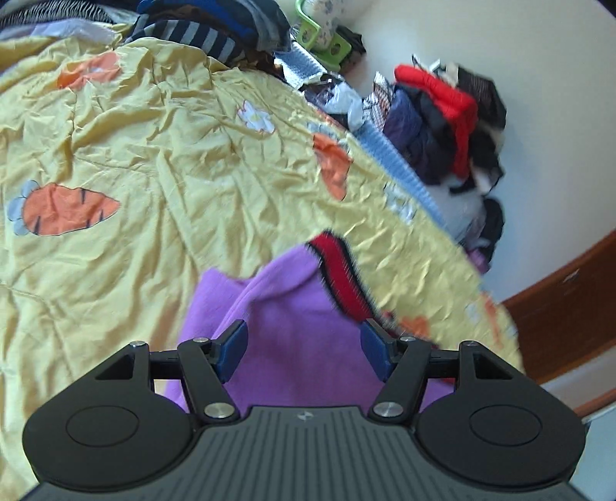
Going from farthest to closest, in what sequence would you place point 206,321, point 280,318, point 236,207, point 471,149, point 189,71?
1. point 471,149
2. point 189,71
3. point 236,207
4. point 280,318
5. point 206,321

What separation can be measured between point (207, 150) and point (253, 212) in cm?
8.7

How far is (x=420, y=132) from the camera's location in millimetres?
1248

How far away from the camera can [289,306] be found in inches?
8.56

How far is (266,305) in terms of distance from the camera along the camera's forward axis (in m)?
0.205

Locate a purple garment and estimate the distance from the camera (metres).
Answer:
(292, 328), 0.214 metres

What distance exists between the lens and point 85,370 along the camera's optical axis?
0.128 m

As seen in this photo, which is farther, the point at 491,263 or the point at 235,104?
the point at 491,263

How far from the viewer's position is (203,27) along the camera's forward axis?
1.130ft

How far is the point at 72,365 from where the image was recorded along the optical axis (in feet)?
0.406

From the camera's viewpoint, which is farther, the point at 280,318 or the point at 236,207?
the point at 236,207

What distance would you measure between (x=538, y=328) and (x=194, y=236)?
244.4 centimetres

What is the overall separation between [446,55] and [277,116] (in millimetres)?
2074

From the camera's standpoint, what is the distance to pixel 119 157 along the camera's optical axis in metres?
0.212

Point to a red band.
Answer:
[342, 273]

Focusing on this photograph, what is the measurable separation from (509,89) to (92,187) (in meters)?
2.320

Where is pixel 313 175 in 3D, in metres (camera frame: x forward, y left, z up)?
(0.397, -0.014, 0.114)

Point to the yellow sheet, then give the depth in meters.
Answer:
(153, 162), 0.235 meters

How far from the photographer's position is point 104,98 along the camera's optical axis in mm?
214

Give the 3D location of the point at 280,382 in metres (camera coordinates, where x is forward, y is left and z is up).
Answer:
(0.193, 0.017, -0.091)
